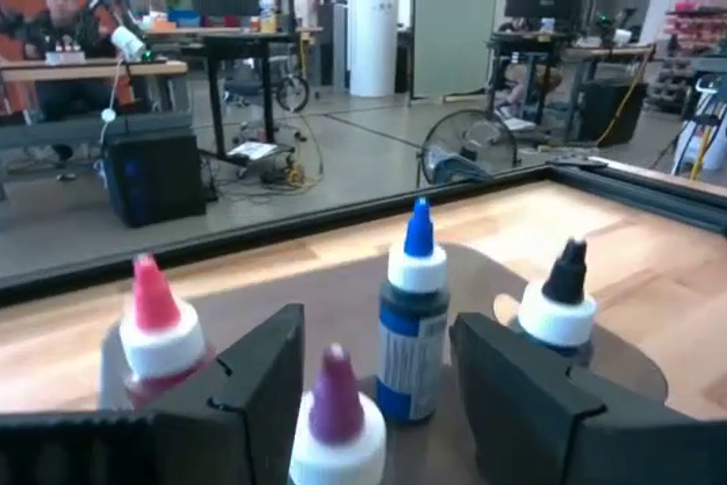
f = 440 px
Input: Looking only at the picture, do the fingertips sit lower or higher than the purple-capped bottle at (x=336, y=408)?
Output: higher
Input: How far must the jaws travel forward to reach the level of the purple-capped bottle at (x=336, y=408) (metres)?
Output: 0.024 m
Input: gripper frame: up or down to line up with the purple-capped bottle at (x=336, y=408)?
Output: down
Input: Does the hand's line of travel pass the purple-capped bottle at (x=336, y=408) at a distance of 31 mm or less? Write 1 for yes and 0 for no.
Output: 0
